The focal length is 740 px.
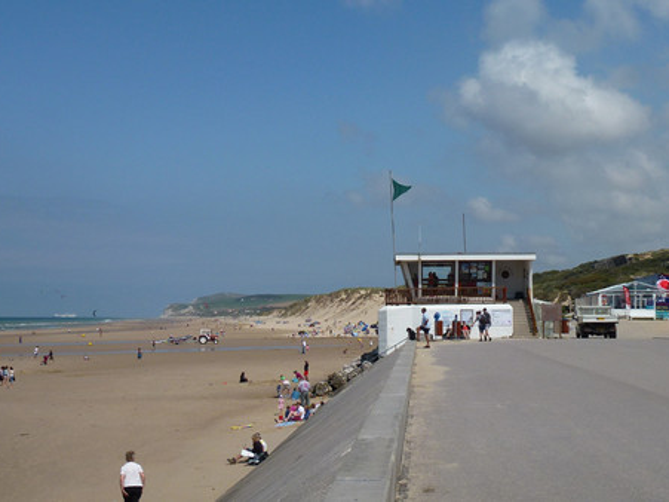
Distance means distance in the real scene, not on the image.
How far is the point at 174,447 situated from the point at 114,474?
2.57m

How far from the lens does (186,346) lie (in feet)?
215

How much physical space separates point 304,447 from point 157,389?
2268cm

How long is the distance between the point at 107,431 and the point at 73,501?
767cm

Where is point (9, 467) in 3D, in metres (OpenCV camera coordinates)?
(-8.03, 5.34, 18.10)

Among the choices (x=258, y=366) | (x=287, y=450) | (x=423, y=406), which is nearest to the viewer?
(x=423, y=406)

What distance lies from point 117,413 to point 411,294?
14697mm

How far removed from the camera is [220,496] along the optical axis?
1282 cm

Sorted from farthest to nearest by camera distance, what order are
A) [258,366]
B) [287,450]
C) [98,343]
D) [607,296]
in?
1. [98,343]
2. [607,296]
3. [258,366]
4. [287,450]

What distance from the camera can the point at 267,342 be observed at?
68.6 metres

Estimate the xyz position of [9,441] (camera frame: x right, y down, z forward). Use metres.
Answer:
(-9.38, 5.50, 21.13)

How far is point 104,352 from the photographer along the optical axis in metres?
59.1

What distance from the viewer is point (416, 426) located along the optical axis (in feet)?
28.7

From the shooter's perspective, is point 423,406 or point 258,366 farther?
point 258,366

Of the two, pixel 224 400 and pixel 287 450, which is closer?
pixel 287 450

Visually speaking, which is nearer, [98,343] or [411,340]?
[411,340]

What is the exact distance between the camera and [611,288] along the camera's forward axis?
54.9 meters

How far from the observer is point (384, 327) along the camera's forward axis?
28.0 m

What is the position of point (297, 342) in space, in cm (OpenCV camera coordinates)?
(-342, 842, 6772)

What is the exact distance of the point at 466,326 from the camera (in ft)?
102

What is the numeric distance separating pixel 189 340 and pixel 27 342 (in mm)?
17132

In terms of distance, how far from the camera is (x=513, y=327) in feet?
109

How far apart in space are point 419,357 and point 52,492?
9.99 metres
